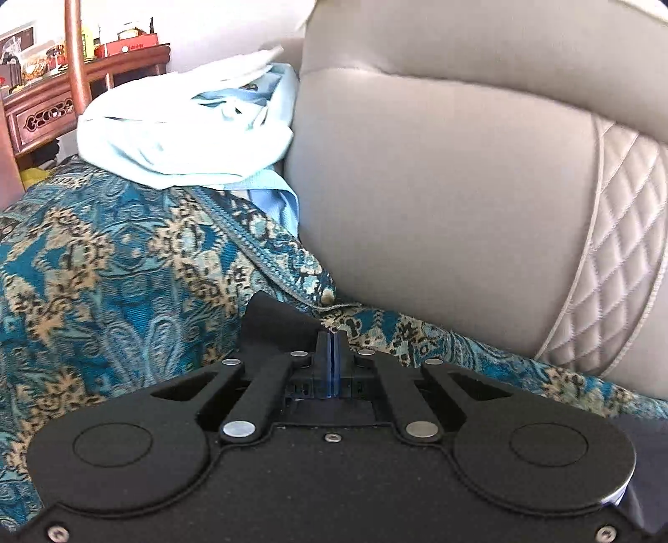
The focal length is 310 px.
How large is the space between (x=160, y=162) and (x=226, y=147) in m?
0.072

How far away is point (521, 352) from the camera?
23.6 cm

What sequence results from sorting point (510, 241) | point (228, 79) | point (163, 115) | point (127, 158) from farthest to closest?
point (228, 79) → point (163, 115) → point (127, 158) → point (510, 241)

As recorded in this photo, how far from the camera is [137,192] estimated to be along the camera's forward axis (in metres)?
0.252

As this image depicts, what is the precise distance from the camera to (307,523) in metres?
0.036

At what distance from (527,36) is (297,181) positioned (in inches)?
11.08

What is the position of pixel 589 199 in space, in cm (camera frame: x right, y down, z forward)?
(19.8, -4.9, 17.5)

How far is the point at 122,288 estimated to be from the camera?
206 mm

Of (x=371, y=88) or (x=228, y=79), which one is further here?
(x=228, y=79)

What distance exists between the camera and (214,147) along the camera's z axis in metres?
0.290

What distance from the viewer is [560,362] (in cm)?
21.6

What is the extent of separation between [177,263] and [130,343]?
0.079m

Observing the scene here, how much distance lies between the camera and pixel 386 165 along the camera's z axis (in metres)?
0.268

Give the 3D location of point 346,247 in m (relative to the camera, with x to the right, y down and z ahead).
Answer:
(0.014, -0.015, 0.309)

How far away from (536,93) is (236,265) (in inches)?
12.63

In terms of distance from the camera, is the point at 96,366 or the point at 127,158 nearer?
the point at 96,366

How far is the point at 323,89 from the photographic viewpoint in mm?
302

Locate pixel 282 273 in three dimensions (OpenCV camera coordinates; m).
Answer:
(-0.047, 0.010, 0.295)

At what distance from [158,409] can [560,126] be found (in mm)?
298

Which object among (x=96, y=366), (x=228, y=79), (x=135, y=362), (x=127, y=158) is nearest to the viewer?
(x=96, y=366)

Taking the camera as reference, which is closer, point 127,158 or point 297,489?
point 297,489

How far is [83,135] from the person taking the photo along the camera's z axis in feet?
0.883

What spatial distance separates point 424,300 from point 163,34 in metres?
1.134
